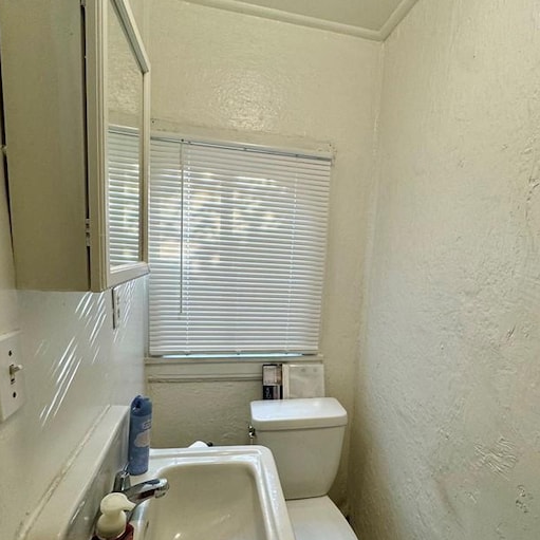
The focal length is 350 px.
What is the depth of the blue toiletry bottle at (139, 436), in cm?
100.7
